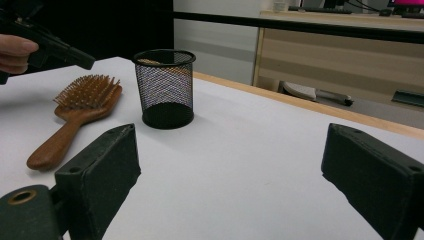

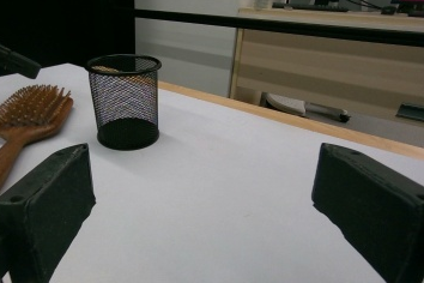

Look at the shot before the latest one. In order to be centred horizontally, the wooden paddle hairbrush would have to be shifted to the right.
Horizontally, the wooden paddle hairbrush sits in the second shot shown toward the left.
